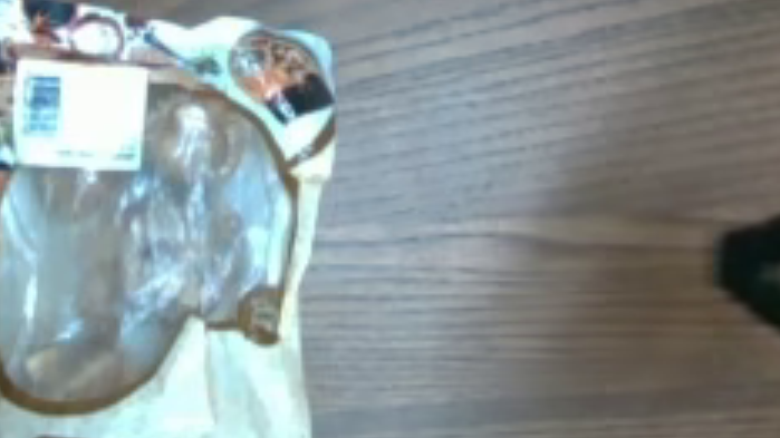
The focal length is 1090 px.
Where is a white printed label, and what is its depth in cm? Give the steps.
Position in the image: (78, 98)
Edges: (14, 112), (141, 118)
Apparent span = sqrt((141 - 14)^2 + (118 - 112)^2) = 127 px
Actual span: about 4.8 cm
Distance = focal length * actual span / apparent span = 1090 * 4.8 / 127 = 41.2 cm
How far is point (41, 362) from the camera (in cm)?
41.2
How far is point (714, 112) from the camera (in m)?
0.464
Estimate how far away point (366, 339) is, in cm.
43.9
